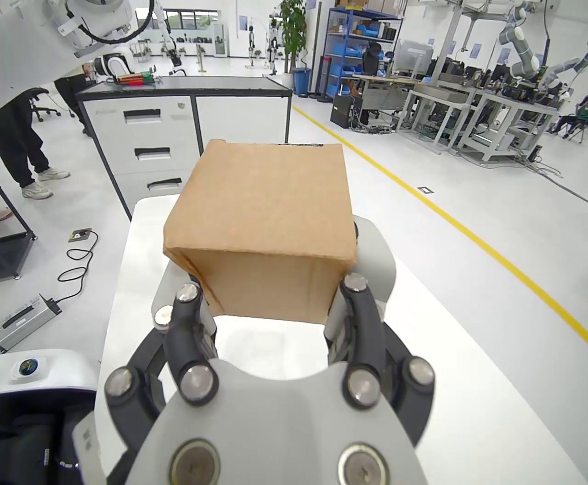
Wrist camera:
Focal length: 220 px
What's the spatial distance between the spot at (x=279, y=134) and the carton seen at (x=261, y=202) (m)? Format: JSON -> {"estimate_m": 0.95}
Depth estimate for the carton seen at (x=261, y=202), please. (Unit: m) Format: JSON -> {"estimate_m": 0.10}
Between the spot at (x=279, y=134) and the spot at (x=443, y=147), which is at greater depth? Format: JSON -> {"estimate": "spot at (x=443, y=147)"}
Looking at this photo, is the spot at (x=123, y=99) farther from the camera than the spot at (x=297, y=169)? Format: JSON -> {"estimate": true}
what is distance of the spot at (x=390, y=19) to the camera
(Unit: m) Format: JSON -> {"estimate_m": 4.12}
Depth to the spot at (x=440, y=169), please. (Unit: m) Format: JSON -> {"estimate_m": 2.63}
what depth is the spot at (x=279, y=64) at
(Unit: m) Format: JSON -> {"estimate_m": 5.07}
